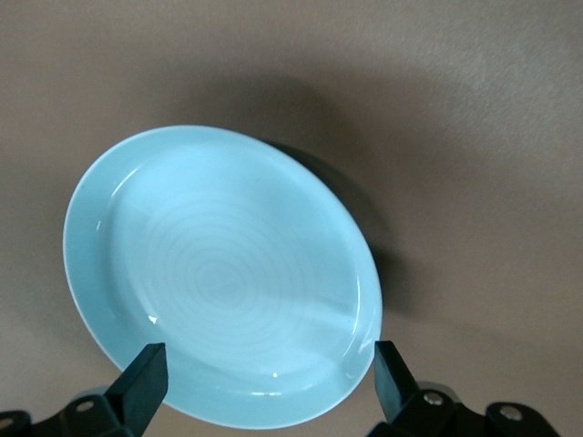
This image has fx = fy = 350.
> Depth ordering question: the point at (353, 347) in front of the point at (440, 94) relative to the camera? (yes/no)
no
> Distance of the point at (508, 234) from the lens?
approx. 16 centimeters
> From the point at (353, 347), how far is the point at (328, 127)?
approx. 11 centimeters
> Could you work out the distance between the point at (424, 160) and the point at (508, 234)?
approx. 5 centimeters
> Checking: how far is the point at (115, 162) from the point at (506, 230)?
approx. 20 centimeters
